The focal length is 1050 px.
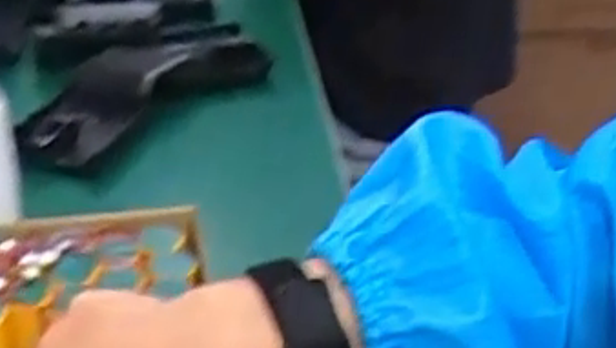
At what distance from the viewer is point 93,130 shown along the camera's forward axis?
0.74 meters

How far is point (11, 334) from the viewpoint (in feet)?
1.53

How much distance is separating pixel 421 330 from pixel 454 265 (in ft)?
0.09

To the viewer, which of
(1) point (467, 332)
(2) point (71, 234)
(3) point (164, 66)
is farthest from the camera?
(3) point (164, 66)

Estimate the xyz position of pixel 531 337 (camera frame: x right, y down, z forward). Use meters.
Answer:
(0.087, 0.064, 0.402)

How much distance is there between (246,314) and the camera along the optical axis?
383mm

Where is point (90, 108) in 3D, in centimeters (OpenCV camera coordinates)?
(-15.4, -4.7, 75.7)

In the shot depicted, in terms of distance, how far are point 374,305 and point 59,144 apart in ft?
1.21

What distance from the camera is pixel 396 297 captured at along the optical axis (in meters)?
0.39

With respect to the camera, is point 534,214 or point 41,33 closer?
point 534,214

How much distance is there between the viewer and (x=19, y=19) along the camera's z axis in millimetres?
885

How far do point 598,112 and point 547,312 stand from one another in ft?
5.18

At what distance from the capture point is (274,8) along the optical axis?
97.6cm

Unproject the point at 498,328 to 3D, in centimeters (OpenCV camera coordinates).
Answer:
(7.0, 5.7, 38.1)

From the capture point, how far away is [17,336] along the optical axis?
46.8 cm

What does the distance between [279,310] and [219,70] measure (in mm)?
439

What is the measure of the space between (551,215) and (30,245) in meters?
0.24

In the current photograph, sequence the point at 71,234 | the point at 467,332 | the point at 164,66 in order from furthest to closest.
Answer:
the point at 164,66 → the point at 71,234 → the point at 467,332

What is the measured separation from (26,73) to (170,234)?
35.2 cm

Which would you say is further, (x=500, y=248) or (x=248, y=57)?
(x=248, y=57)

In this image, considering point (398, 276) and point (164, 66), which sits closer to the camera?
point (398, 276)

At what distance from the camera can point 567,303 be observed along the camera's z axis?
1.295 feet

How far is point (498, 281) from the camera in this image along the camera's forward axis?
0.41m
